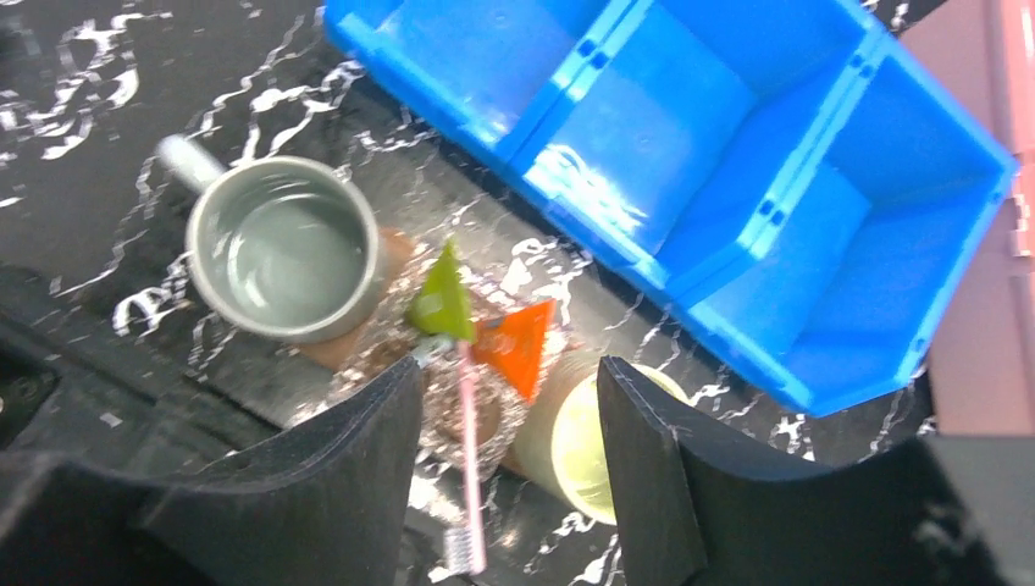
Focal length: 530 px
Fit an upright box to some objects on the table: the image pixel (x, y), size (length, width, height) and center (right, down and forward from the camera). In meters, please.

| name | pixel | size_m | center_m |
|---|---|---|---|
| gray mug | [283, 248] | [0.117, 0.090, 0.115] | [-0.133, -0.028, 0.321] |

